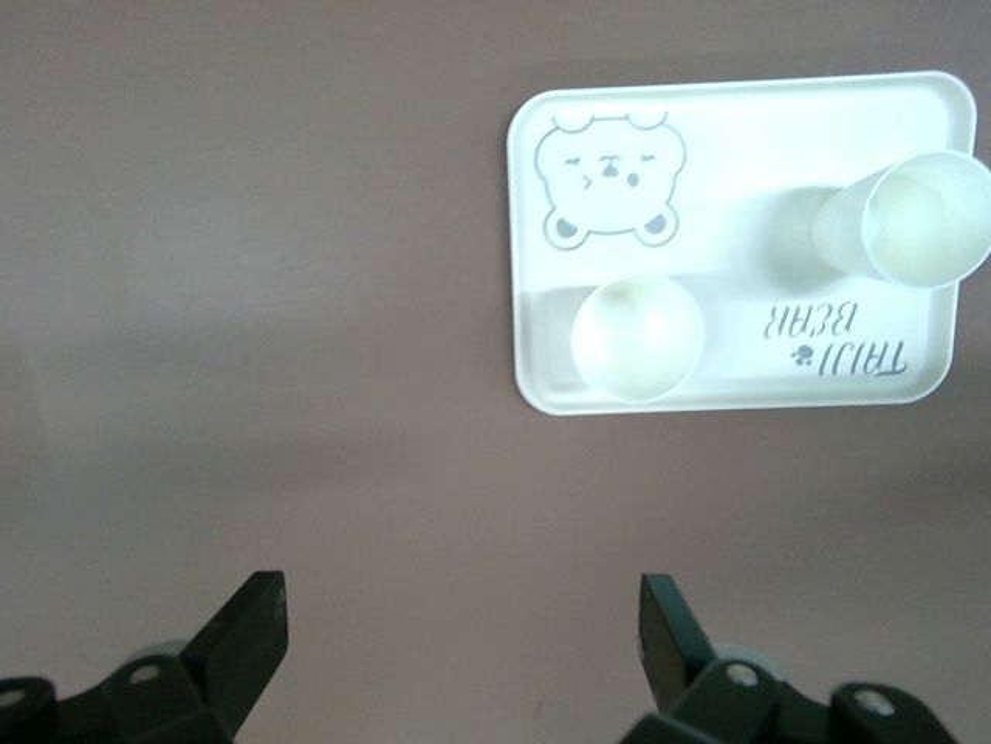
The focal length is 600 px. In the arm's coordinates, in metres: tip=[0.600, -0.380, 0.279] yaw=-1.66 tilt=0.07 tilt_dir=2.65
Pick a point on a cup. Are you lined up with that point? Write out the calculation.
Cup: at (909, 225)
Going straight down, the gripper lands at: (497, 402)
Error right in the picture ≈ 0.286 m
Error up in the picture ≈ 0.124 m
Picture right, in the arm's axes = (cos(yaw), sin(yaw)) = (cos(-1.66), sin(-1.66)) = (-0.089, -0.996)
Picture up, in the arm's axes = (-sin(yaw), cos(yaw)) = (0.996, -0.089)
Move = error right × picture right + error up × picture up = 0.286 × (-0.089, -0.996) + 0.124 × (0.996, -0.089) = (0.098, -0.296) m
Goal = tip + move = (0.600, -0.380) + (0.098, -0.296) = (0.698, -0.676) m
Length of the move = √(0.098² + (-0.296)²) = 0.312 m
Lined up (within 0.02 m)? 0.312 ≥ 0.02, so no
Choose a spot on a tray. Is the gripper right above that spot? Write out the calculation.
Tray: at (720, 171)
Going straight down, the gripper lands at: (497, 402)
Error right in the picture ≈ 0.156 m
Error up in the picture ≈ 0.163 m
Picture right, in the arm's axes = (cos(yaw), sin(yaw)) = (cos(-1.66), sin(-1.66)) = (-0.089, -0.996)
Picture up, in the arm's axes = (-sin(yaw), cos(yaw)) = (0.996, -0.089)
Move = error right × picture right + error up × picture up = 0.156 × (-0.089, -0.996) + 0.163 × (0.996, -0.089) = (0.148, -0.170) m
Goal = tip + move = (0.600, -0.380) + (0.148, -0.170) = (0.748, -0.550) m
Length of the move = √(0.148² + (-0.170)²) = 0.225 m
Lined up (within 0.02 m)? 0.225 ≥ 0.02, so no
